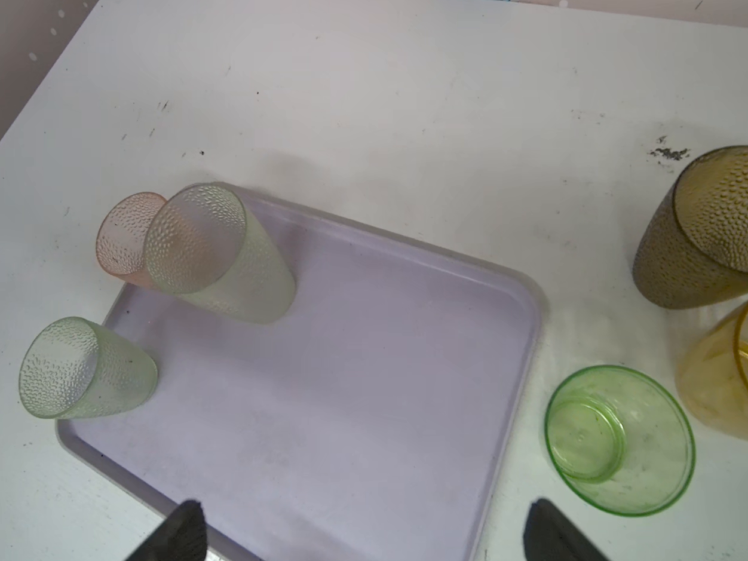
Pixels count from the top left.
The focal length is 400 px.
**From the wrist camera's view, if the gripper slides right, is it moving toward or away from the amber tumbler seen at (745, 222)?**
toward

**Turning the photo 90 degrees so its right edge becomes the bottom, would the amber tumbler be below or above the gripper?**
below

